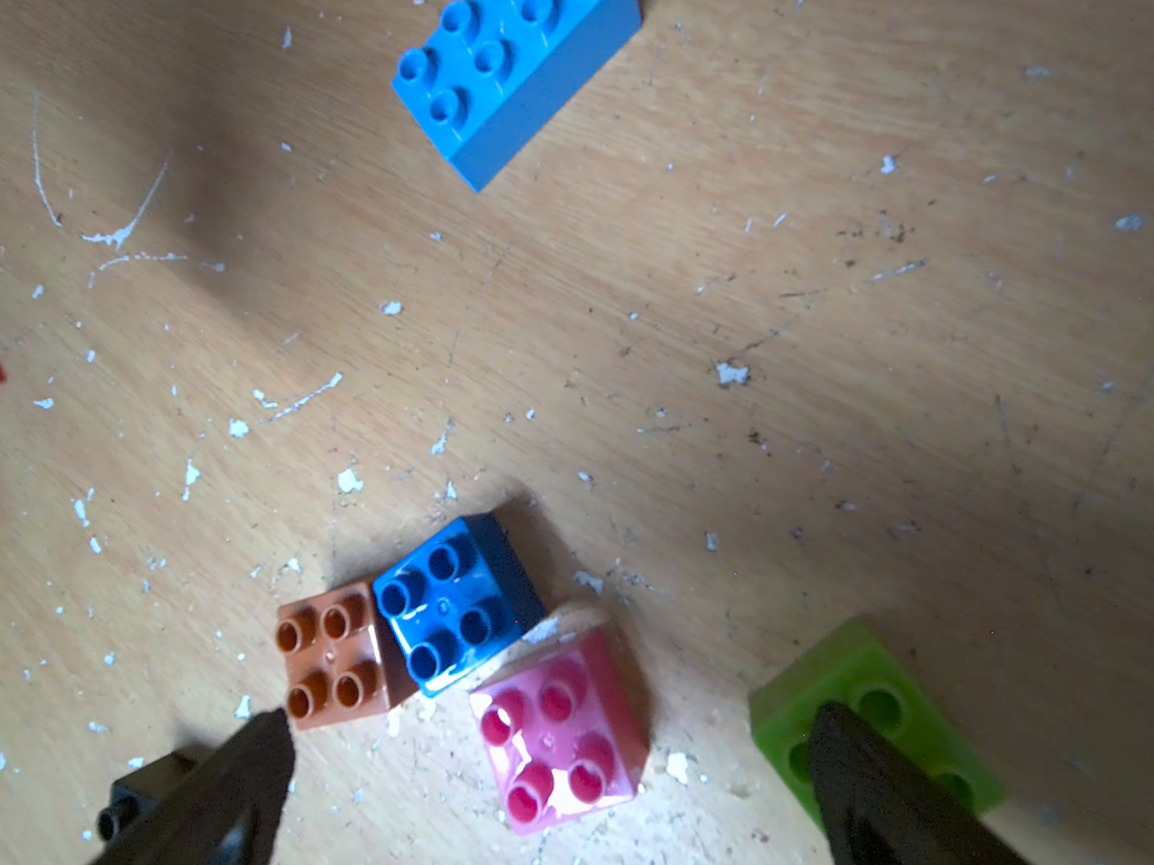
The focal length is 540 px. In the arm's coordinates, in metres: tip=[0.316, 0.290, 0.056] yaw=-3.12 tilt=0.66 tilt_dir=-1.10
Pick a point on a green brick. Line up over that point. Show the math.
Green brick: pixel (846, 669)
Going straight down, the gripper lands at: (580, 683)
Gap right in the image ≈ 0.054 m
Gap up in the image ≈ 0.009 m
Image right, in the arm's axes = (cos(yaw), sin(yaw)) = (cos(-3.12), sin(-3.12)) = (-1.000, -0.022)
Image up, in the arm's axes = (-sin(yaw), cos(yaw)) = (0.022, -1.000)
Move = gap right × image right + gap up × image up = 0.054 × (-1.000, -0.022) + 0.009 × (0.022, -1.000) = (-0.054, -0.010) m
Target = tip + move = (0.316, 0.290) + (-0.054, -0.010) = (0.262, 0.280) m
Distance to move = √((-0.054)² + (-0.010)²) = 0.055 m
Lined up before moving (within 0.02 m)? 0.055 ≥ 0.02, so no
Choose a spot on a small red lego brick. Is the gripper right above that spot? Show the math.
Small red lego brick: pixel (561, 733)
Going straight down, the gripper lands at: (580, 683)
Gap right in the image ≈ -0.004 m
Gap up in the image ≈ -0.010 m
Image right, in the arm's axes = (cos(yaw), sin(yaw)) = (cos(-3.12), sin(-3.12)) = (-1.000, -0.022)
Image up, in the arm's axes = (-sin(yaw), cos(yaw)) = (0.022, -1.000)
Move = gap right × image right + gap up × image up = -0.004 × (-1.000, -0.022) + (-0.010) × (0.022, -1.000) = (0.004, 0.010) m
Target = tip + move = (0.316, 0.290) + (0.004, 0.010) = (0.320, 0.300) m
Distance to move = √(0.004² + 0.010²) = 0.011 m
Lined up (within 0.02 m)? 0.011 < 0.02, so yes
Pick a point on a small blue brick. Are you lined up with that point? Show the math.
Small blue brick: pixel (545, 20)
Going straight down, the gripper lands at: (580, 683)
Gap right in the image ≈ -0.008 m
Gap up in the image ≈ 0.151 m
Image right, in the arm's axes = (cos(yaw), sin(yaw)) = (cos(-3.12), sin(-3.12)) = (-1.000, -0.022)
Image up, in the arm's axes = (-sin(yaw), cos(yaw)) = (0.022, -1.000)
Move = gap right × image right + gap up × image up = -0.008 × (-1.000, -0.022) + 0.151 × (0.022, -1.000) = (0.011, -0.151) m
Target = tip + move = (0.316, 0.290) + (0.011, -0.151) = (0.327, 0.139) m
Distance to move = √(0.011² + (-0.151)²) = 0.151 m
Lined up (within 0.02 m)? 0.151 ≥ 0.02, so no
